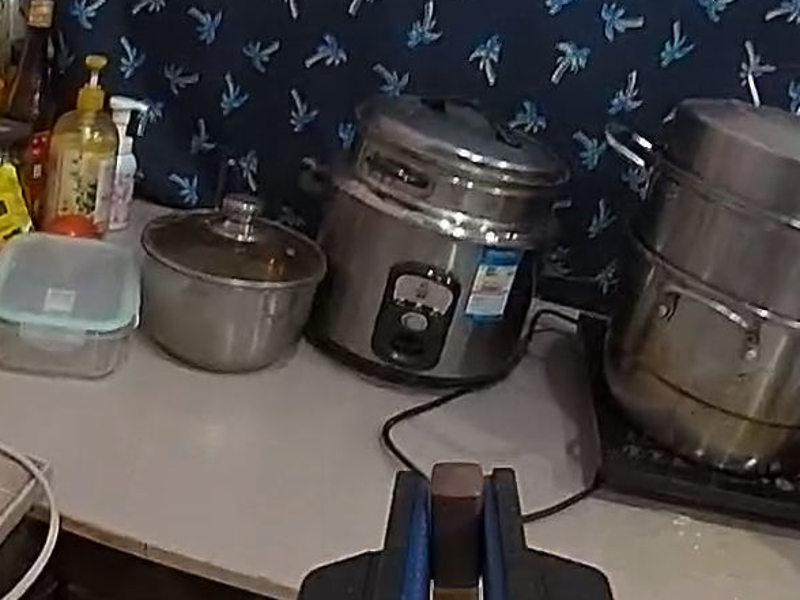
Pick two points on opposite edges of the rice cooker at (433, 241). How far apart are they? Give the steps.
Physical size ≈ 22.4 cm
Endpoints: (325, 213), (538, 270)
Apparent size = √((538 - 325)² + (270 - 213)²) = 220 px
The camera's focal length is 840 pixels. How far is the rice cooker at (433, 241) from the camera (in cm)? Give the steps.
Depth = focal length · physical size / apparent size = 840 · 22.4 / 220 = 85.5 cm
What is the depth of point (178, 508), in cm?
60.1
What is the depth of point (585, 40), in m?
0.995
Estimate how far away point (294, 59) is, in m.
1.050
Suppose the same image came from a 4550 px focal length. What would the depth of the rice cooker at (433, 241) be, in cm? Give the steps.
Depth = focal length · physical size / apparent size = 4550 · 22.4 / 220 = 463.3 cm
